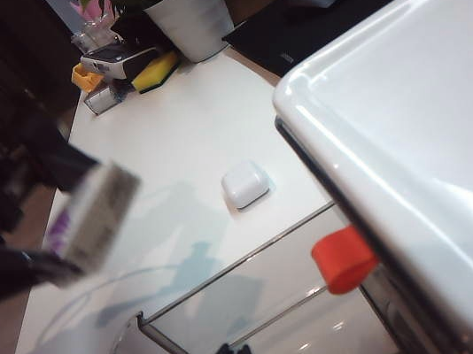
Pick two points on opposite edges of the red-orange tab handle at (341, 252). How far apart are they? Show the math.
True size ~ 1.6 cm
Opposite edges: (332, 233), (358, 285)
Size in pixels = sqrt((358 - 332)**2 + (285 - 233)**2) = 58 px
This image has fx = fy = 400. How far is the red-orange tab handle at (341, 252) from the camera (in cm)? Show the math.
Depth = focal length * true size / size in pixels = 400 * 1.6 / 58 = 11.0 cm
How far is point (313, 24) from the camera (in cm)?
59.5
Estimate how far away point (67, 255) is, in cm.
24.4
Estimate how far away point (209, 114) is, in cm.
61.3
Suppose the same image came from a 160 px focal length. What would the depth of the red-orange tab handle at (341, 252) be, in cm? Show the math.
Depth = focal length * true size / size in pixels = 160 * 1.6 / 58 = 4.4 cm
